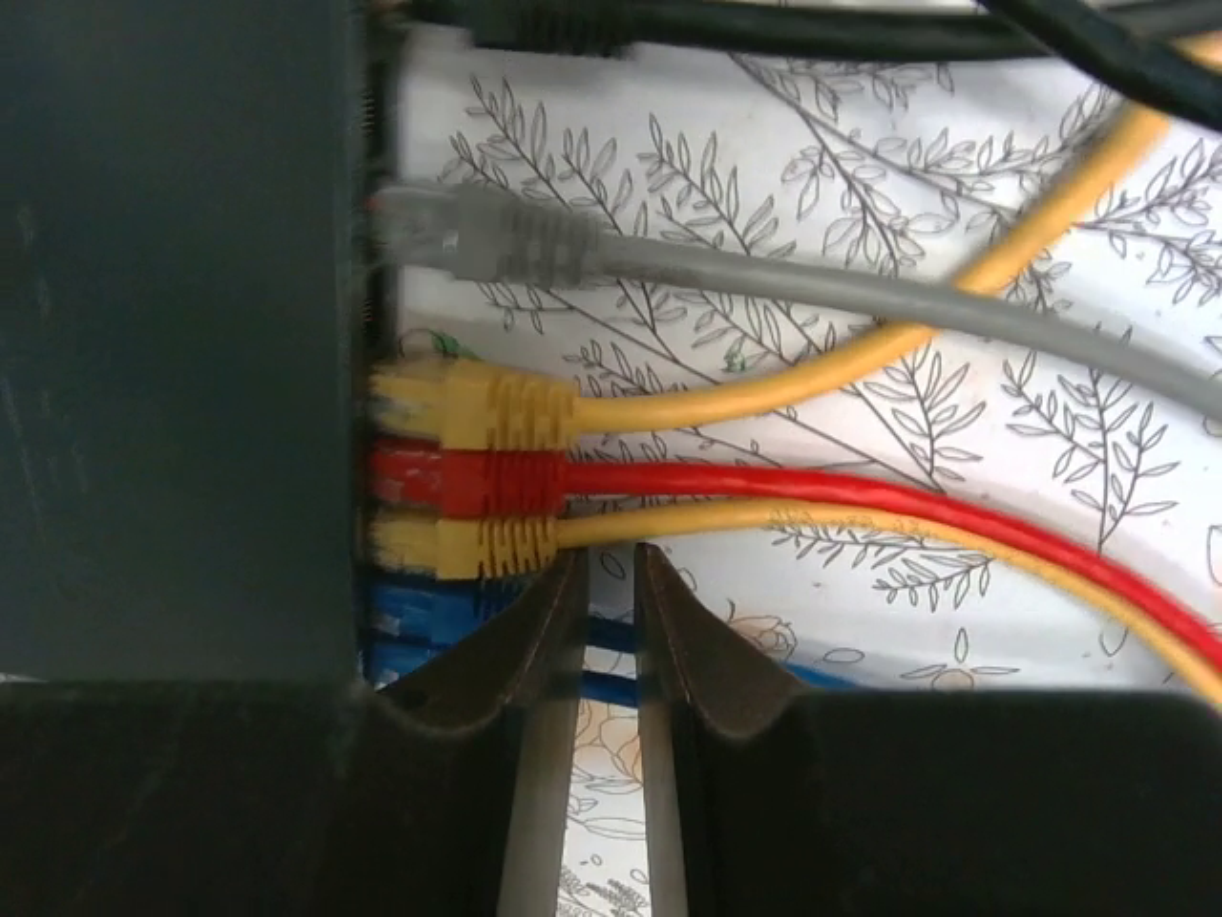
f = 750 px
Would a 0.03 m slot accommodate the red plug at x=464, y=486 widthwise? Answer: yes
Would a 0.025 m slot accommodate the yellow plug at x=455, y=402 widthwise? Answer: yes
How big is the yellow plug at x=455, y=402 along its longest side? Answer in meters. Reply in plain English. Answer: I'd say 0.035 m.
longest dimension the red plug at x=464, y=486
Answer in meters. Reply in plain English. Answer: I'd say 0.035 m.
